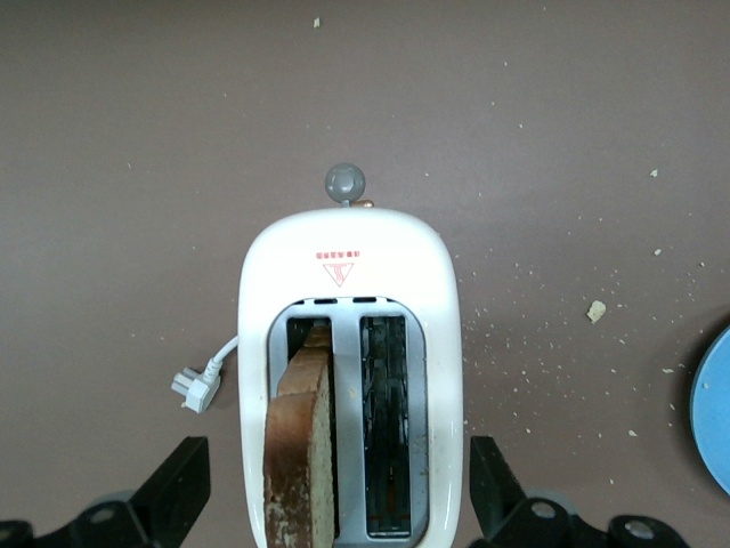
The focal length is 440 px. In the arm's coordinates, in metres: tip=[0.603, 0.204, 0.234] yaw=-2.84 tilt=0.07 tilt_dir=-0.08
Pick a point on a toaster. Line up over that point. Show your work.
Toaster: at (348, 343)
Where the gripper would land: (361, 379)
Offset right in the picture ≈ -0.007 m
Offset up in the picture ≈ 0.021 m
Picture right, in the arm's axes = (cos(yaw), sin(yaw)) = (cos(-2.84), sin(-2.84)) = (-0.955, -0.297)
Picture up, in the arm's axes = (-sin(yaw), cos(yaw)) = (0.297, -0.955)
Move = offset right × picture right + offset up × picture up = -0.007 × (-0.955, -0.297) + 0.021 × (0.297, -0.955) = (0.013, -0.018) m
Goal = tip + move = (0.603, 0.204) + (0.013, -0.018) = (0.616, 0.186) m
Distance to move = √(0.013² + (-0.018)²) = 0.022 m
Lined up to begin with (within 0.02 m)? 0.022 ≥ 0.02, so no
